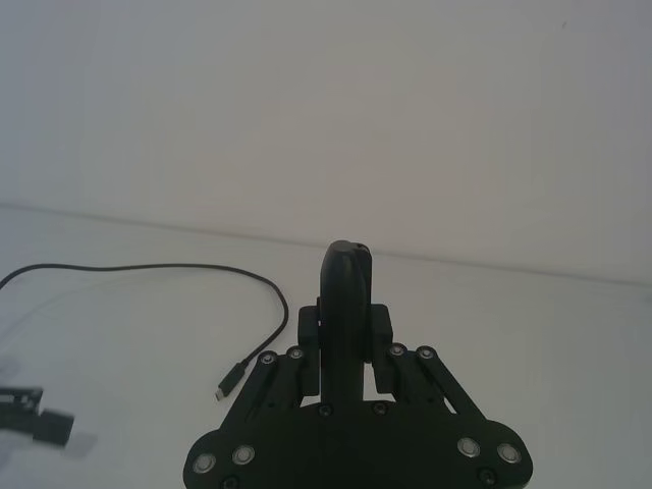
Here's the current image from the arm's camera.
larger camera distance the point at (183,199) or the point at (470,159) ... point at (183,199)
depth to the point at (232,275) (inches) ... 18.8
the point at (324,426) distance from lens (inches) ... 4.2
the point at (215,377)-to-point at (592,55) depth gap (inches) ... 2.6
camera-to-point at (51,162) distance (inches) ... 24.2
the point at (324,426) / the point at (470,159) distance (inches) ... 16.9
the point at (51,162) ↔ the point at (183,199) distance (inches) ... 8.8
